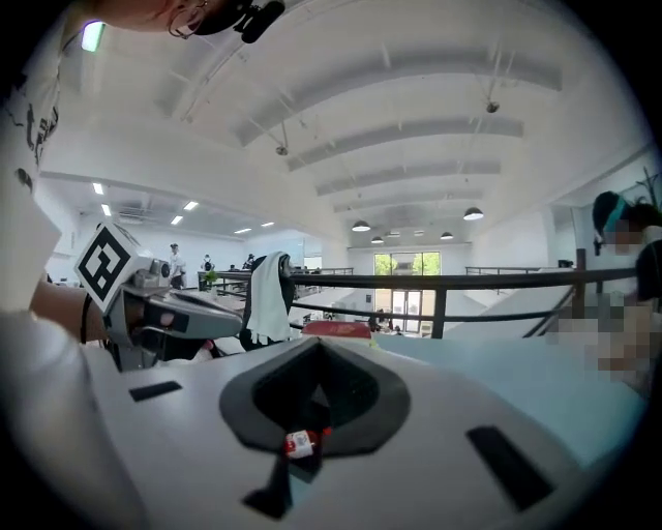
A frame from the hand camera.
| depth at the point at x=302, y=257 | 232in. |
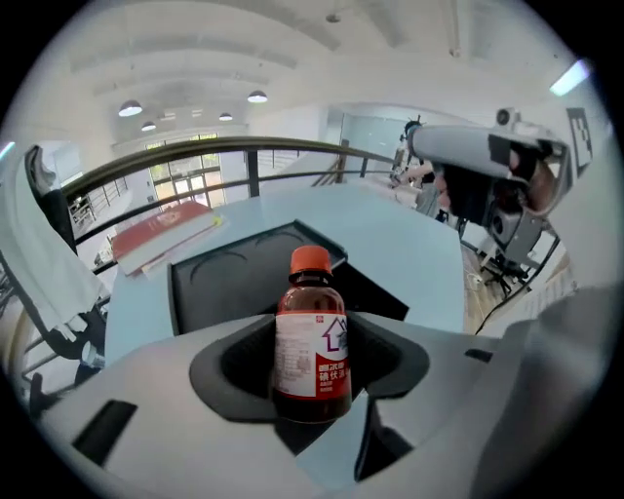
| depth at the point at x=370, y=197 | 32in. |
